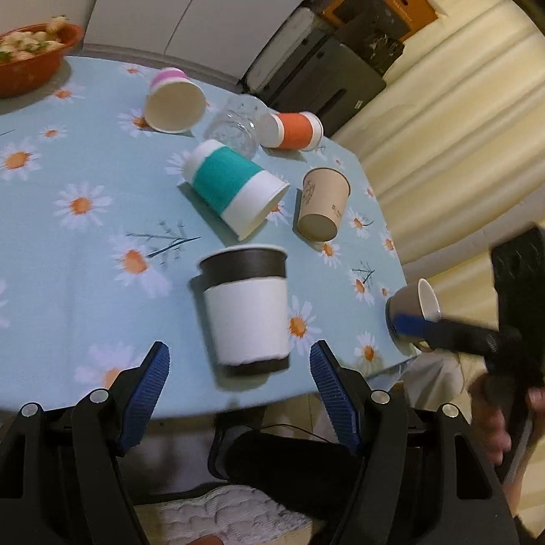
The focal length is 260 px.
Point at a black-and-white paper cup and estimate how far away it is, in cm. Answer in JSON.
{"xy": [245, 278], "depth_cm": 18.2}
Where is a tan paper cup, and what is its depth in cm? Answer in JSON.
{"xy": [325, 195], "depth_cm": 29.8}
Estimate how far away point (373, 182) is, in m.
1.035
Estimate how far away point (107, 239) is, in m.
0.200
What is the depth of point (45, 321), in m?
0.151
